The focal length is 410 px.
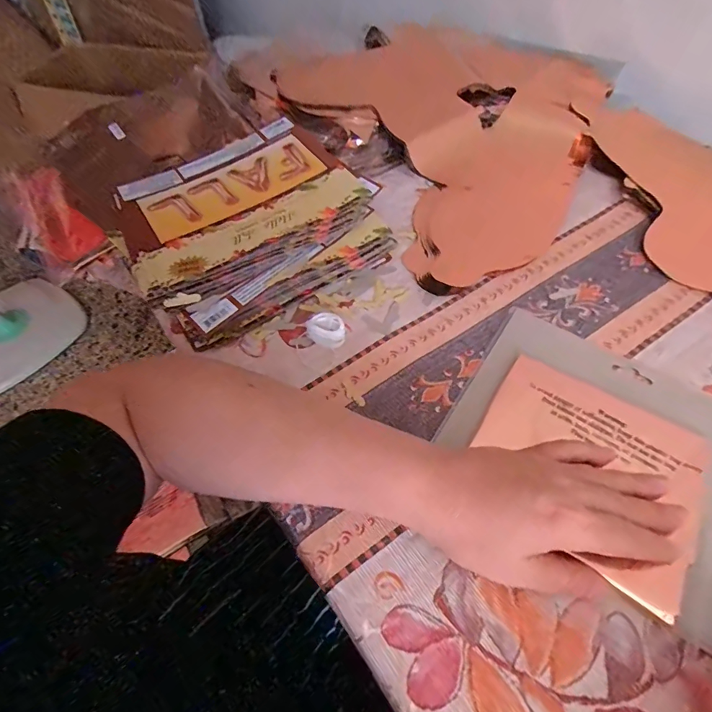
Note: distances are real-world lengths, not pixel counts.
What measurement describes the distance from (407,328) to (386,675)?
0.767ft

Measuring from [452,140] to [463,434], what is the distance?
1.167 ft

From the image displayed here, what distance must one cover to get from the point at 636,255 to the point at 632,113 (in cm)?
21.3

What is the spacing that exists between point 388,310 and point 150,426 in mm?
204

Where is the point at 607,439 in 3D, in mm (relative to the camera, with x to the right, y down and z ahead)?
(174, 58, 284)

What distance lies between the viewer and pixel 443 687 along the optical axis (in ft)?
0.72

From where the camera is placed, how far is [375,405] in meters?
0.31

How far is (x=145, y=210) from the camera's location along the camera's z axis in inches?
14.83

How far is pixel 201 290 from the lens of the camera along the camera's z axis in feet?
1.10

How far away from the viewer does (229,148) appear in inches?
16.22

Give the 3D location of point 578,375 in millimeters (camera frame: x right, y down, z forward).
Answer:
(170, 15, 313)

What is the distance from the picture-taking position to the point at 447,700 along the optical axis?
0.714 ft

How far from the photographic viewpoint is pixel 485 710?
8.47 inches

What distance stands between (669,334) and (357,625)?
0.32 metres

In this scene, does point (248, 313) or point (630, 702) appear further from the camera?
point (248, 313)

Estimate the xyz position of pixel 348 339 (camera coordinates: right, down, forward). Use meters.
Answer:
(-0.006, -0.013, 0.341)

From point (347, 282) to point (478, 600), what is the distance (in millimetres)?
263

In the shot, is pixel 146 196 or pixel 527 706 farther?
pixel 146 196

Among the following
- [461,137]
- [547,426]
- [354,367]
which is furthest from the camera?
[461,137]

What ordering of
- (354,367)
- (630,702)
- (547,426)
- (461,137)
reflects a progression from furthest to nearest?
(461,137)
(354,367)
(547,426)
(630,702)

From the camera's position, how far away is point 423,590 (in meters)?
0.25

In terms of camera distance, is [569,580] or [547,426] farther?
[547,426]

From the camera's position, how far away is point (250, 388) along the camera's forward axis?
0.934 ft
